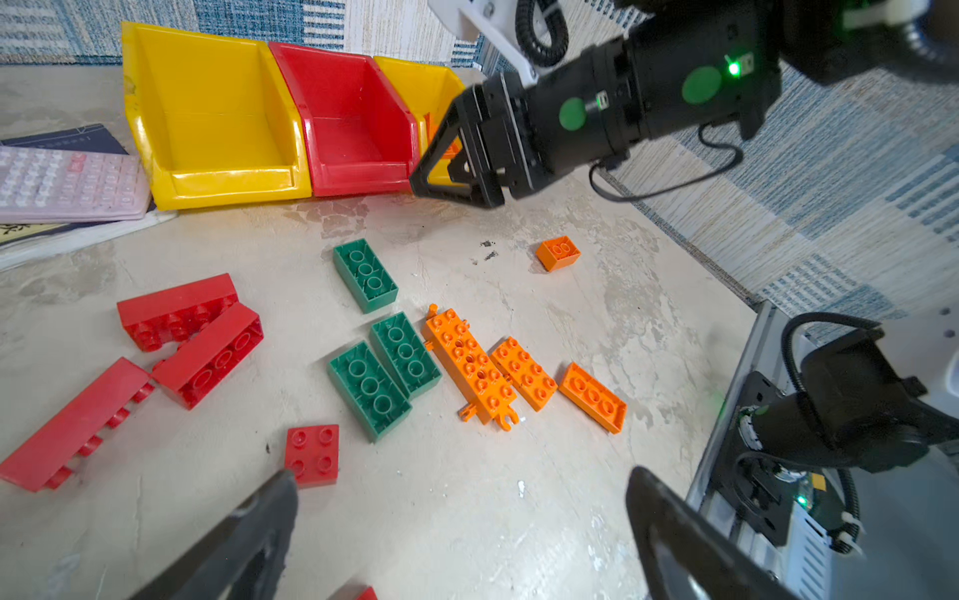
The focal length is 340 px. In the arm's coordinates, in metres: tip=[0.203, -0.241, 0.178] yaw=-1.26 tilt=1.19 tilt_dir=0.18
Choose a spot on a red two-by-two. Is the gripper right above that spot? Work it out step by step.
Red two-by-two: at (311, 454)
Going straight down, the gripper lands at: (377, 548)
Gap right in the image ~ -0.050 m
Gap up in the image ~ 0.043 m
Image right, in the arm's axes = (cos(yaw), sin(yaw)) = (cos(-1.26), sin(-1.26)) = (0.306, -0.952)
Image up, in the arm's axes = (-sin(yaw), cos(yaw)) = (0.952, 0.306)
Move = gap right * image right + gap up * image up = -0.050 * (0.306, -0.952) + 0.043 * (0.952, 0.306) = (0.026, 0.061) m
Goal = tip + move = (0.203, -0.241) + (0.026, 0.061) = (0.229, -0.180) m
Distance to move = sqrt(0.026**2 + 0.061**2) = 0.066 m
Lined up (within 0.02 m)? 0.066 >= 0.02, so no
